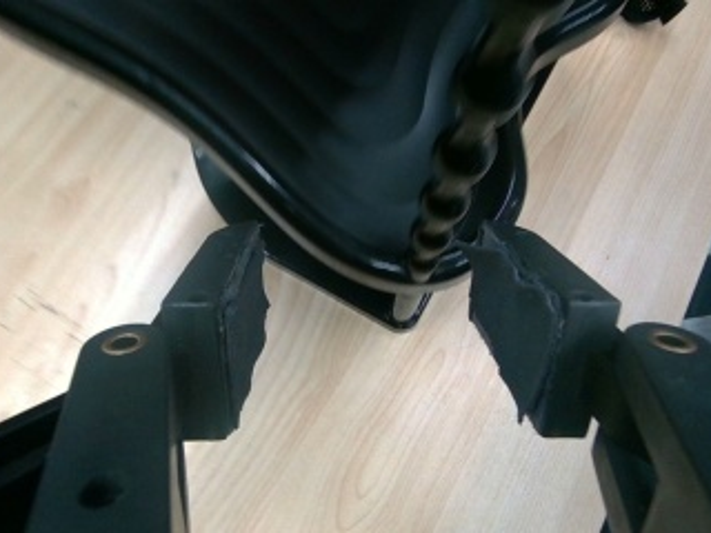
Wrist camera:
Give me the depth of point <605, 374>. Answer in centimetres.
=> 8.1 cm.
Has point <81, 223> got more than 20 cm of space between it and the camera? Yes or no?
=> Yes.
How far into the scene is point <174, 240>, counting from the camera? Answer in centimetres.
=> 33.9 cm.
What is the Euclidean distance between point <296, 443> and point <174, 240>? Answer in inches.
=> 6.4 in.
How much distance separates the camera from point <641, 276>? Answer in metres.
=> 0.333 m.
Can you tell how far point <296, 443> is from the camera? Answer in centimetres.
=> 30.2 cm.
